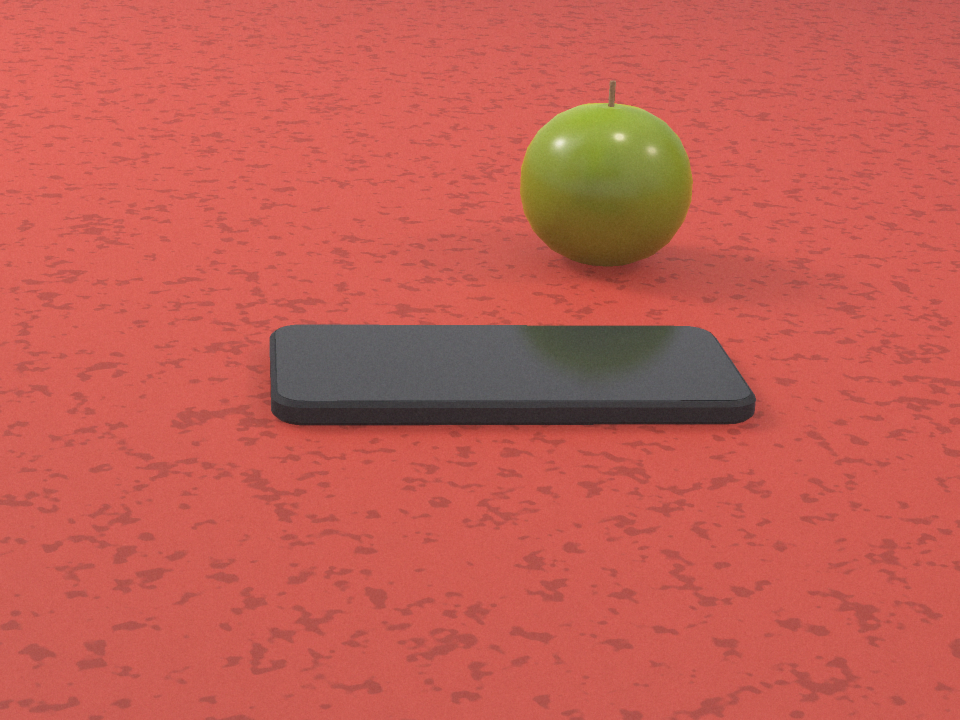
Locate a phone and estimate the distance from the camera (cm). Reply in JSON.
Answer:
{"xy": [504, 375], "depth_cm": 61.9}

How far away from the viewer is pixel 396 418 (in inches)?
23.37

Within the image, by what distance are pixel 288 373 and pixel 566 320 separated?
130 mm

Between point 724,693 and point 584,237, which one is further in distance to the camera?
point 584,237

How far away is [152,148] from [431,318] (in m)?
0.273

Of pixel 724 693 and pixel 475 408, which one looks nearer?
pixel 724 693

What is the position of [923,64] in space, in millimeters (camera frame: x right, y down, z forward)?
(282, -188, 1198)

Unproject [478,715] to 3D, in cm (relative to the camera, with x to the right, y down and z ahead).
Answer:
(0.0, 8.2, 43.4)

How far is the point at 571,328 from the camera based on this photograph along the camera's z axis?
666 mm

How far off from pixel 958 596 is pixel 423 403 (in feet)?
0.588

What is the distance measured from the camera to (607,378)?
62.0 cm

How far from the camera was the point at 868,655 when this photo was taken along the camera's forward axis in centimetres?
46.9

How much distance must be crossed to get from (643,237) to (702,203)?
13.1cm

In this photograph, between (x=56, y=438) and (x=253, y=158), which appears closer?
(x=56, y=438)

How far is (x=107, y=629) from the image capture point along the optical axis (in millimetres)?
465

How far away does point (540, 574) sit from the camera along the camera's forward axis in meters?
0.503

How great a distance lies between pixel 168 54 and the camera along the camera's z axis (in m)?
1.125

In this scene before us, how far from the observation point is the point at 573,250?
746mm
